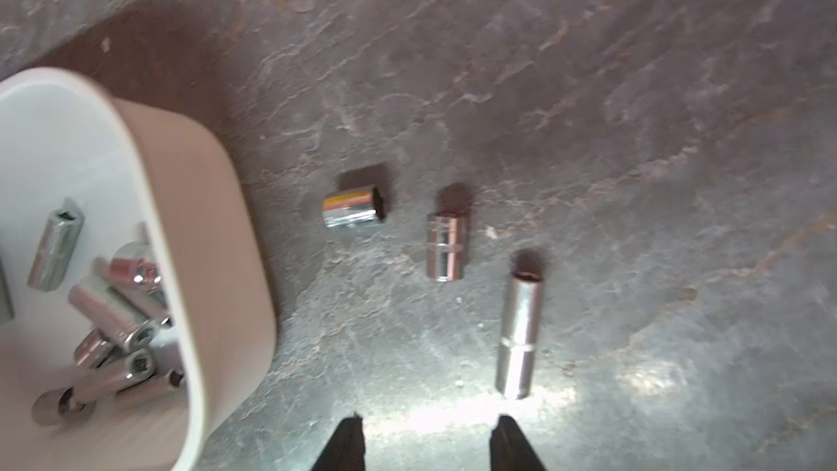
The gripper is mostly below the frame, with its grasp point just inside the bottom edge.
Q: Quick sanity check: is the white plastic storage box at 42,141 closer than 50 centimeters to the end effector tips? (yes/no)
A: yes
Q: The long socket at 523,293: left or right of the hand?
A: right
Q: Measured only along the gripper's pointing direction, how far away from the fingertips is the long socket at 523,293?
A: about 67 millimeters
